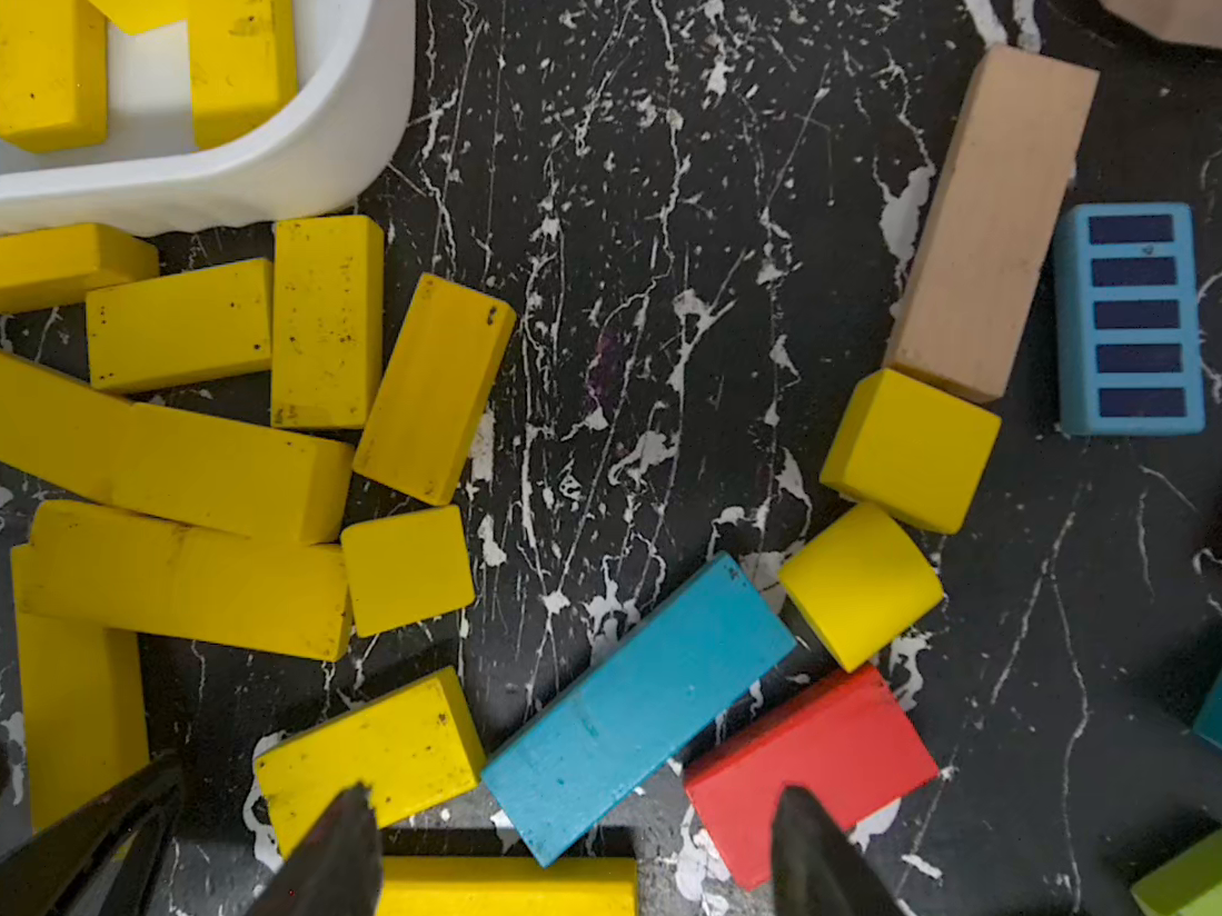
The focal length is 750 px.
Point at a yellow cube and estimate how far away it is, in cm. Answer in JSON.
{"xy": [864, 583], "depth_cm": 18.8}
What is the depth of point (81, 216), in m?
0.213
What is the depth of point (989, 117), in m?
0.208
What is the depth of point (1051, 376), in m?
0.213
